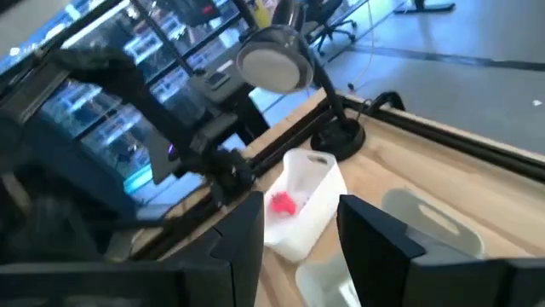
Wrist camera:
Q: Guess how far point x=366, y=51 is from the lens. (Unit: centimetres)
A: The camera is 288.6cm from point x=366, y=51.
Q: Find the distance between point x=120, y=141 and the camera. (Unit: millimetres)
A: It's about 3268mm away.
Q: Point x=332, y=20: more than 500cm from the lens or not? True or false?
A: False.
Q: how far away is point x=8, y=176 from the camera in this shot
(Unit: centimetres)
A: Maybe 31.5cm.
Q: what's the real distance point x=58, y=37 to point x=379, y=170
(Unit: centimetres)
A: Roughly 353.5cm.
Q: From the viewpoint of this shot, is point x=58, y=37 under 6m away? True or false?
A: True.
